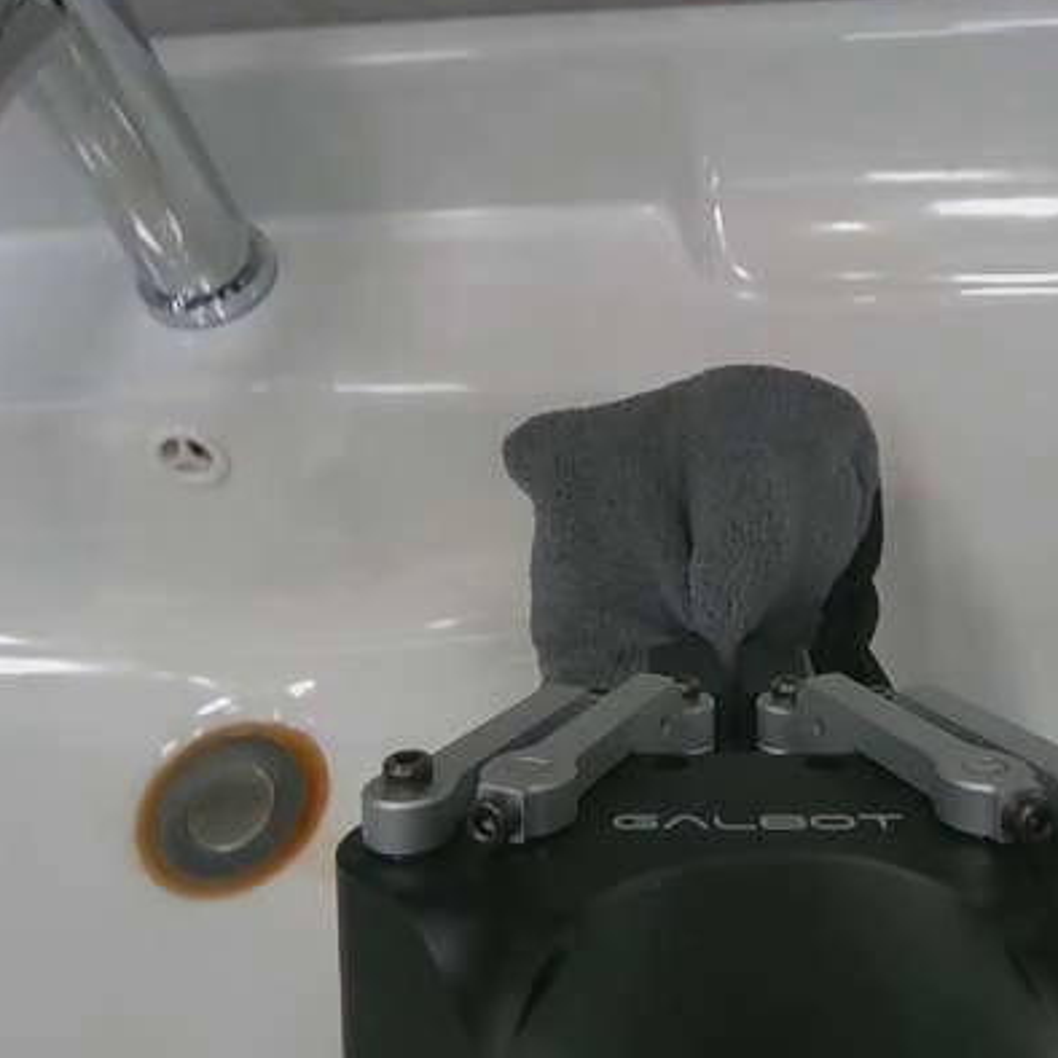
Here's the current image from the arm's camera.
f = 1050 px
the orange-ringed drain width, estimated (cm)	7
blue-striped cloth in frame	no
